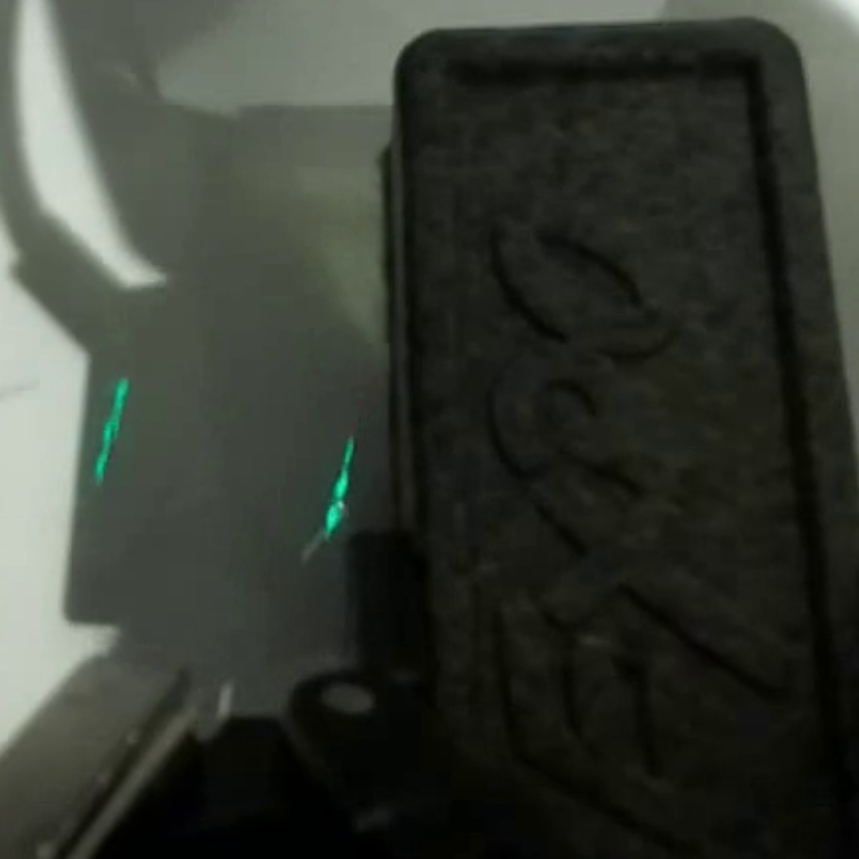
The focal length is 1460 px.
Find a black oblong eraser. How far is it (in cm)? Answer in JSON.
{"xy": [637, 411], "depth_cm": 15.5}
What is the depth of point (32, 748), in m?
0.114
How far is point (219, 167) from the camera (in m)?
0.231
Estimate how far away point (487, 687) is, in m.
0.145
